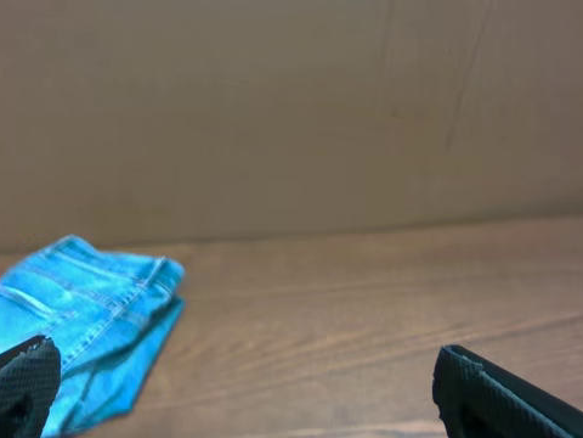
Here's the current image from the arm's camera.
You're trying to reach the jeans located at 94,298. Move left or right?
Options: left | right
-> left
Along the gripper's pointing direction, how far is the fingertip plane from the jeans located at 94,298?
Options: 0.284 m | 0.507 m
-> 0.284 m
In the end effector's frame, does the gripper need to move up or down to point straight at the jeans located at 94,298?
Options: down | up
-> down
